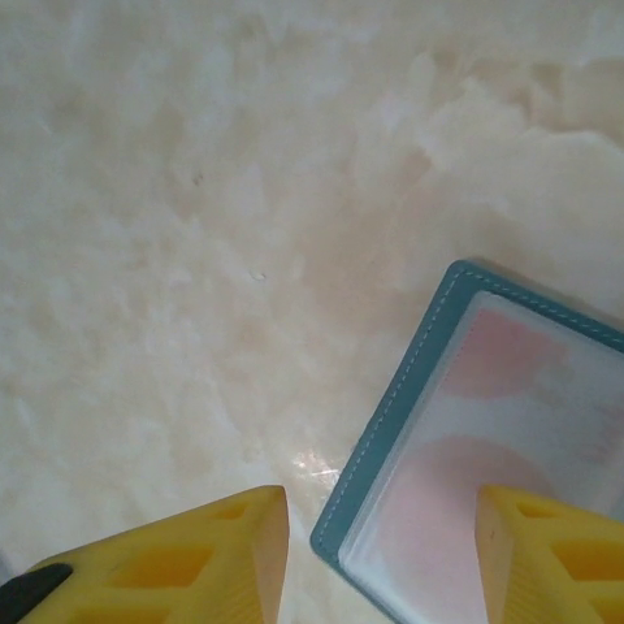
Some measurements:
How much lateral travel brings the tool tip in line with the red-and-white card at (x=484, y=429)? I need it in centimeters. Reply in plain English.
The sideways correction needed to align the end effector with the red-and-white card at (x=484, y=429) is 2.9cm to the right.
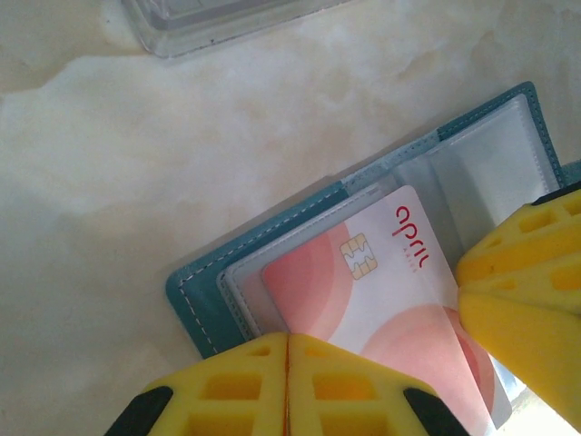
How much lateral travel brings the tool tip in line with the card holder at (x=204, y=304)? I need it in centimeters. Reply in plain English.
The sideways correction needed to align the end effector with the card holder at (x=204, y=304) is 2.1cm to the left.
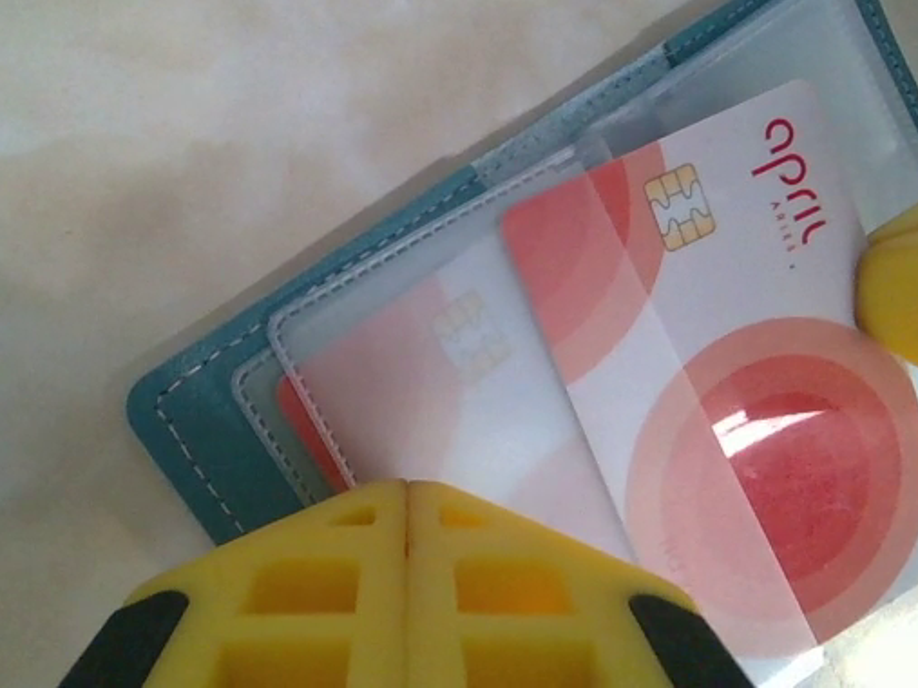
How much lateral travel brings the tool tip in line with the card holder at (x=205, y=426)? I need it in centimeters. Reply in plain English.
The sideways correction needed to align the end effector with the card holder at (x=205, y=426) is 2.5cm to the left.
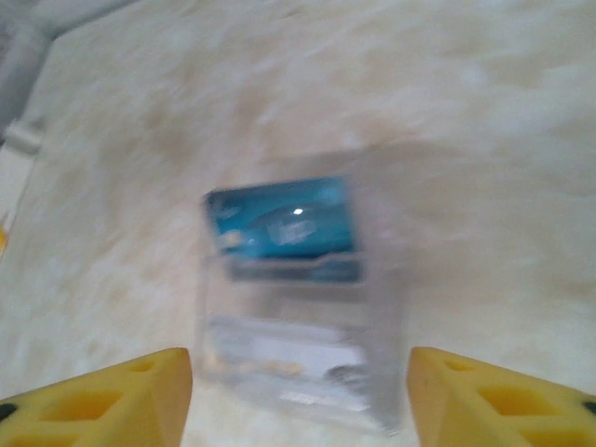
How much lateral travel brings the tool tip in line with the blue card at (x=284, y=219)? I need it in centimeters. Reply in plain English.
The sideways correction needed to align the end effector with the blue card at (x=284, y=219) is 0.7cm to the left.
